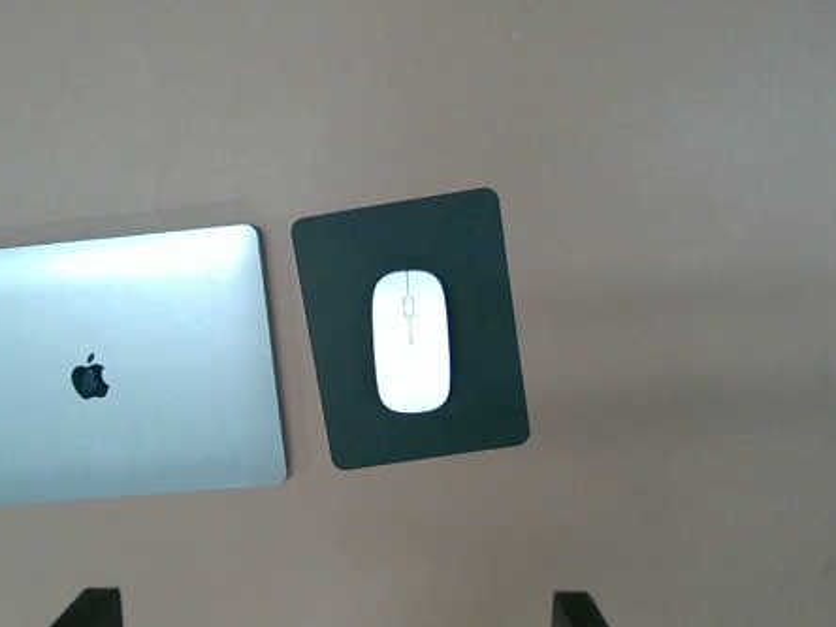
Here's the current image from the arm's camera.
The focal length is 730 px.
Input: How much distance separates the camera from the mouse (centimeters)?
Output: 57.1 centimetres
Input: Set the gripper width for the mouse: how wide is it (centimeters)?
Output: 6.0 centimetres
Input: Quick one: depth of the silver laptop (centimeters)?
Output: 59.2 centimetres
